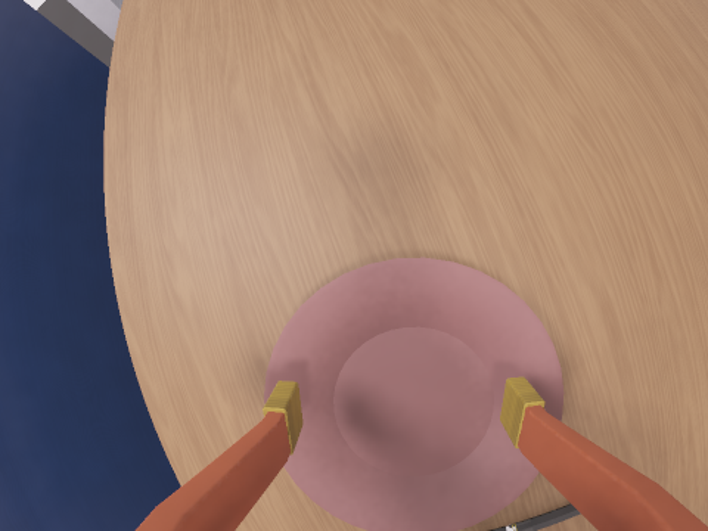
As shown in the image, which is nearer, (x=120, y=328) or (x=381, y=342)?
(x=381, y=342)

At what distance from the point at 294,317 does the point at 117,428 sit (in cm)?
52.7

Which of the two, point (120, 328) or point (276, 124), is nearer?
point (276, 124)

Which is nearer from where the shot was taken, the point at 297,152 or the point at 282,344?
the point at 282,344

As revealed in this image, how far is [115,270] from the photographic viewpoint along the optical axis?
20.7 cm

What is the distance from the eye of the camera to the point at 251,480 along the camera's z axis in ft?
0.294

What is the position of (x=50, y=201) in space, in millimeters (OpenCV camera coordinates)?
(-555, -114, 440)

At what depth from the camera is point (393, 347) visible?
6.42 inches

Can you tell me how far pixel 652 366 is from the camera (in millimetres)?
136

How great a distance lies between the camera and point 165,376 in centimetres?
19.1

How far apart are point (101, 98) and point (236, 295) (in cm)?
84.0

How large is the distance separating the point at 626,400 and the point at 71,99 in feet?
3.224

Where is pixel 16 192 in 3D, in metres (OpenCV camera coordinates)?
(-0.569, -0.119, 0.362)

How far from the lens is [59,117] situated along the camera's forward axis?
0.476m

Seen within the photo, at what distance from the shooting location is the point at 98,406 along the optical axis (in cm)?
41.6

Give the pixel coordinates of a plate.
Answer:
(412, 394)

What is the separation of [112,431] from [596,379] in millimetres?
639

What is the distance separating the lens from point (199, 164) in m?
0.201
